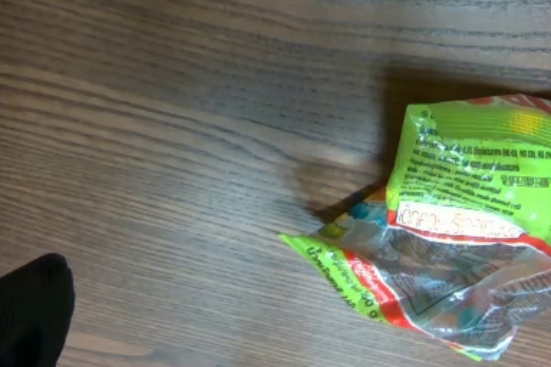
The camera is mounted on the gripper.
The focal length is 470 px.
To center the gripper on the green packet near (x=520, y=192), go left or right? Right.
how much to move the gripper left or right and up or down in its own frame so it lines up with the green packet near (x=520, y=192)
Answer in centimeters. Shift 7.4 cm right and 2.3 cm down.
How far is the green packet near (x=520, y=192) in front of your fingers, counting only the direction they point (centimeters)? About 6.4 cm, forward only.
